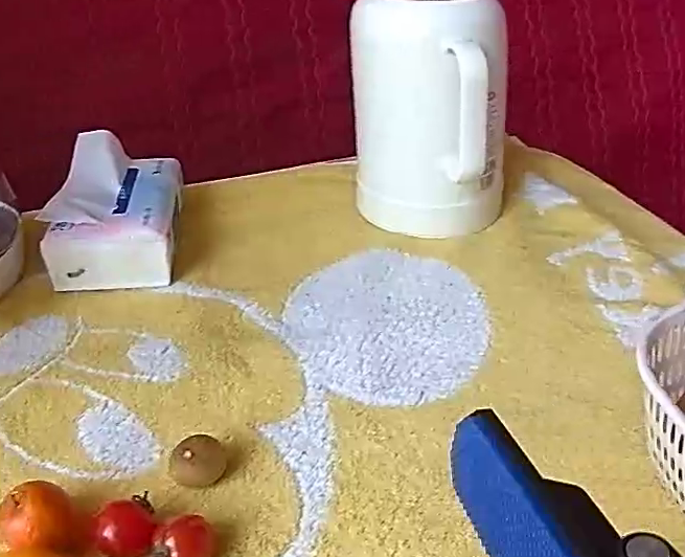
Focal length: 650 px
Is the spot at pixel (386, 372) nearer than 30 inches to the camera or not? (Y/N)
Y
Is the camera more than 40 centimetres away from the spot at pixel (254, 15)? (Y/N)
Y
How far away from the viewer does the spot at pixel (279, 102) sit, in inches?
37.5 inches
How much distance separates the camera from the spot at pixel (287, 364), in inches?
14.7 inches
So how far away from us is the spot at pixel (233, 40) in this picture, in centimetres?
90.7 centimetres
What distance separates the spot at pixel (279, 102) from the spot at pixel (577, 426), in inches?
29.5 inches
